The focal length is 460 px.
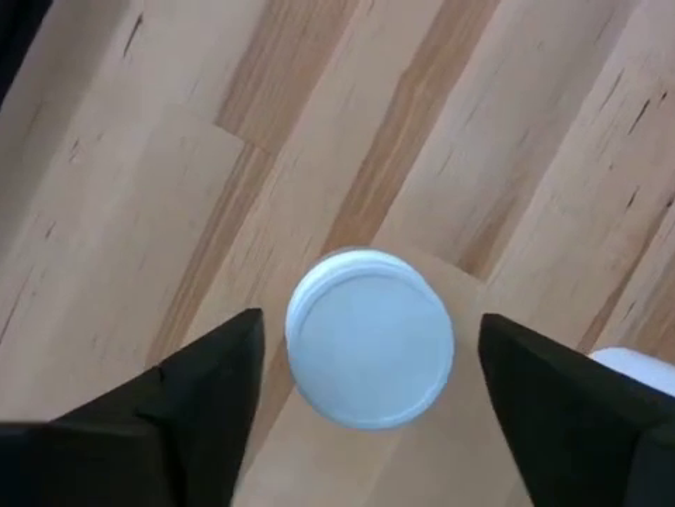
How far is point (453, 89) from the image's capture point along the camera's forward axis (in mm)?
162

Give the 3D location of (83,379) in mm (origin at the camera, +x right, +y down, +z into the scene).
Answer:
(-93, 46, 165)

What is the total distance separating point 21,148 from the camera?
162 millimetres

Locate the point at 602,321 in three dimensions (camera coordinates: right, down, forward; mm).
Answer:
(97, 25, 165)

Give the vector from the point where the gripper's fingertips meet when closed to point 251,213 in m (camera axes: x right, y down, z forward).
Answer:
(-0.041, -0.034, 0.054)

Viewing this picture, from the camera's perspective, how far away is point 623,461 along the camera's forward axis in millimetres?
61

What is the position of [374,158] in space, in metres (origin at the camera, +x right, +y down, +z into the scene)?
(0.013, -0.034, 0.163)

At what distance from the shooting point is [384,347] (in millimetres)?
95

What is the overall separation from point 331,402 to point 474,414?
9.2 centimetres

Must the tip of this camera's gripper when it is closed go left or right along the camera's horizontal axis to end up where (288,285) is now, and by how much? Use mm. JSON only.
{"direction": "left", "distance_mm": 28}

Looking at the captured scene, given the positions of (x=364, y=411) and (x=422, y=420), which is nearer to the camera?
(x=364, y=411)

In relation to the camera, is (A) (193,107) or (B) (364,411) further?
(A) (193,107)

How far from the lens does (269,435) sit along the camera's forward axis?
0.166 m

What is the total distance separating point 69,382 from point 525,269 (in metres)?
0.171

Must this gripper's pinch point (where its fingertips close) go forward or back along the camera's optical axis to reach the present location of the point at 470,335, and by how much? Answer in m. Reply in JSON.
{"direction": "forward", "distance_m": 0.056}

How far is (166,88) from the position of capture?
0.162 metres

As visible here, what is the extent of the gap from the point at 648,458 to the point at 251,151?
14.2 centimetres

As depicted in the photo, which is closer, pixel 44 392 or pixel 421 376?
pixel 421 376

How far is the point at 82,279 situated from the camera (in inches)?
6.44

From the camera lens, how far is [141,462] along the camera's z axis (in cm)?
5.2

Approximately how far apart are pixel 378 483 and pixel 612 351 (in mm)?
98

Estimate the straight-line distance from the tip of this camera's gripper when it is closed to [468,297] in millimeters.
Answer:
67

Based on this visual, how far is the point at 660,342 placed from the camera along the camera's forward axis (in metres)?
0.165

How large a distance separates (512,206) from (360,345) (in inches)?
3.83
